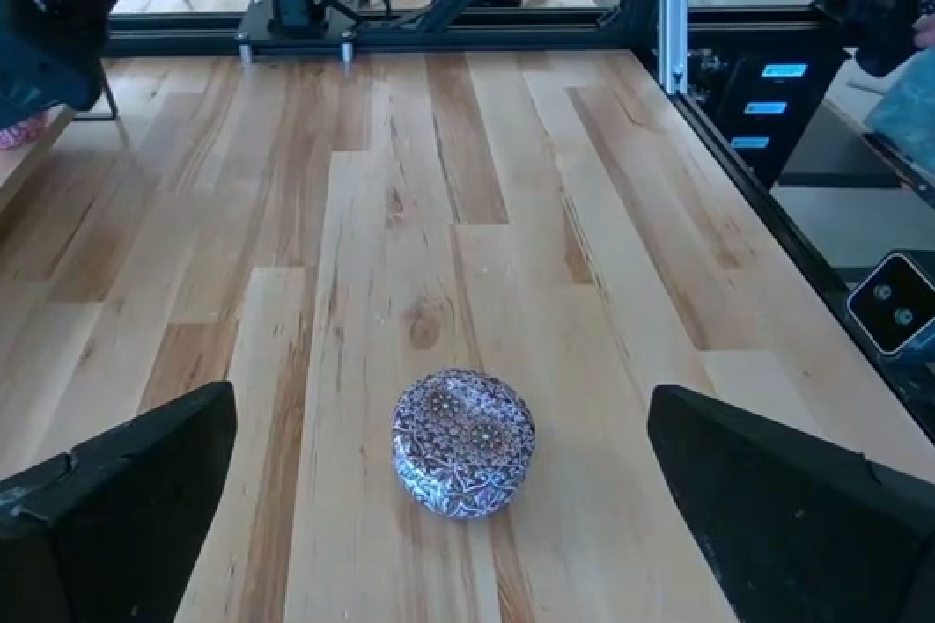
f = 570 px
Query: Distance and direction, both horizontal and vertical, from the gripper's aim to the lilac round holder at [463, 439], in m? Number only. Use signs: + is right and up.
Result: [0.020, -0.074]
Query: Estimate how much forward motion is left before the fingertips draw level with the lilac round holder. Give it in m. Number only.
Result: 0.115
